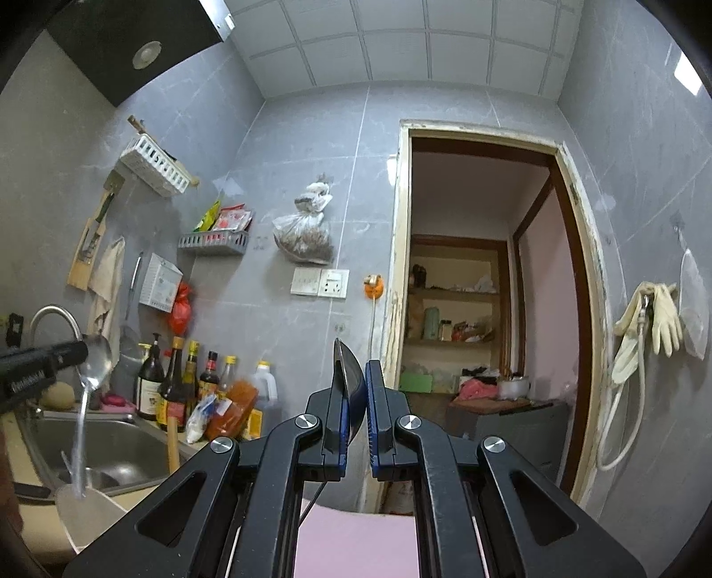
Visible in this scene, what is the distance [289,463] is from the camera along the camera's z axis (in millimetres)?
64

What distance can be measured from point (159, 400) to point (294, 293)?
0.523 metres

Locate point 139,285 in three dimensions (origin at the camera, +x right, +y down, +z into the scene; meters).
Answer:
(-0.692, -0.037, 0.686)

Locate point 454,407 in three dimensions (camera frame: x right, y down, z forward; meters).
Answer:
(0.532, 0.583, 1.289)

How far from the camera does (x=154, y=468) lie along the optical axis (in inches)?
17.48

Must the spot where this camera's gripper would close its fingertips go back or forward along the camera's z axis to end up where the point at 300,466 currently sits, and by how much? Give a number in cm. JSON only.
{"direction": "back", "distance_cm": 6.1}

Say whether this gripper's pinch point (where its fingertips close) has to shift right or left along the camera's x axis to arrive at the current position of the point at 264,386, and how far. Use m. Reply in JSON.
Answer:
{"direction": "left", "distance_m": 0.238}

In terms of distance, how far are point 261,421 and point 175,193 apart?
742 millimetres

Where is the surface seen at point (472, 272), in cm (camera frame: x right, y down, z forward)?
(99.5, -20.4, 212.7)

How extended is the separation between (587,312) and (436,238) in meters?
1.514

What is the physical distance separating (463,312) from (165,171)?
82.34 inches

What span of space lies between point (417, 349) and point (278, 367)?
1455 millimetres

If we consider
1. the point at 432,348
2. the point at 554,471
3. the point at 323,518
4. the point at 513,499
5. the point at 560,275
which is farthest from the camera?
the point at 432,348

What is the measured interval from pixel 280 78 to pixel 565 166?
1.447 m

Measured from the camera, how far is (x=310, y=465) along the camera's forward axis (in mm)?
68

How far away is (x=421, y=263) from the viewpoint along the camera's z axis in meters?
2.221

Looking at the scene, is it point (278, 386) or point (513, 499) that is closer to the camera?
point (513, 499)

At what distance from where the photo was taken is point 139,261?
0.680m

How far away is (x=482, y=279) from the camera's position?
6.634 feet

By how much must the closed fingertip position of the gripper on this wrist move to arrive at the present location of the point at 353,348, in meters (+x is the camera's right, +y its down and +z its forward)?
(-0.001, 0.106, 0.618)

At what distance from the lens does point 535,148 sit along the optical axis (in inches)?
34.45

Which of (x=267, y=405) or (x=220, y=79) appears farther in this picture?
(x=220, y=79)

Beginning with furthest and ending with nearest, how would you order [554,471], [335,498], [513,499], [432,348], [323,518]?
[432,348] > [554,471] > [335,498] > [323,518] > [513,499]

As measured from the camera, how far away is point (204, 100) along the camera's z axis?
2.591 ft

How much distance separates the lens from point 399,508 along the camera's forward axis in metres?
1.281

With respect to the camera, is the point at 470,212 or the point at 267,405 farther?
the point at 470,212

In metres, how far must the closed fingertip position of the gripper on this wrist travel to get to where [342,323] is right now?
0.645
